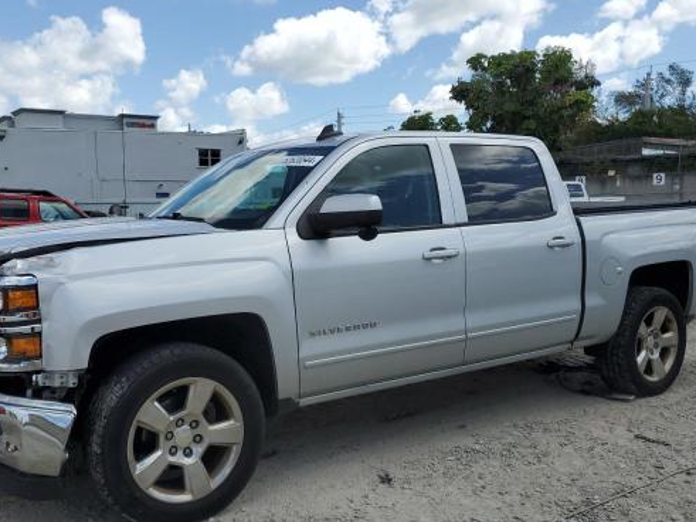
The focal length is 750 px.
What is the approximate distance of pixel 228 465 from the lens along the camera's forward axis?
140 inches

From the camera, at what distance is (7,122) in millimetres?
34512

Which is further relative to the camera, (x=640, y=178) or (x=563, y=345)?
(x=640, y=178)

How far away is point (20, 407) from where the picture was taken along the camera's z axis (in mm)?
3038

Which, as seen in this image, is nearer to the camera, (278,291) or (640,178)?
(278,291)

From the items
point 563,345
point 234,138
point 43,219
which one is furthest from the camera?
point 234,138

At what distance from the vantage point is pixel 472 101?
42.0 metres

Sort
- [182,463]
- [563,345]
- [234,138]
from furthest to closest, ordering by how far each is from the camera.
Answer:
[234,138] > [563,345] > [182,463]

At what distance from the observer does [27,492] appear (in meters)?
3.12

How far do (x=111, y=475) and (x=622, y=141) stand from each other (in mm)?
45958

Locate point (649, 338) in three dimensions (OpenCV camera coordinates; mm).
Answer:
(2236, 575, 5684)

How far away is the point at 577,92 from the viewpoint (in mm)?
41665

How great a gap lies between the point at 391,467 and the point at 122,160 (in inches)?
996

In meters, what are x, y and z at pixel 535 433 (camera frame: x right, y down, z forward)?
(1.20, 1.11, 4.89)

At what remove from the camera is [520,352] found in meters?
4.91

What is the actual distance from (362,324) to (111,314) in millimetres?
1378

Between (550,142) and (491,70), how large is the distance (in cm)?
540

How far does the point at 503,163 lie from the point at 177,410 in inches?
107

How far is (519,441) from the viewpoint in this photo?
185 inches

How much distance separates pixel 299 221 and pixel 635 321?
2.88 m

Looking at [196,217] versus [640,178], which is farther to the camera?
[640,178]

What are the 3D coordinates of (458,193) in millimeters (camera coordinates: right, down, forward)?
(665, -405, 4599)

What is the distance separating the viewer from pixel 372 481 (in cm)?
406
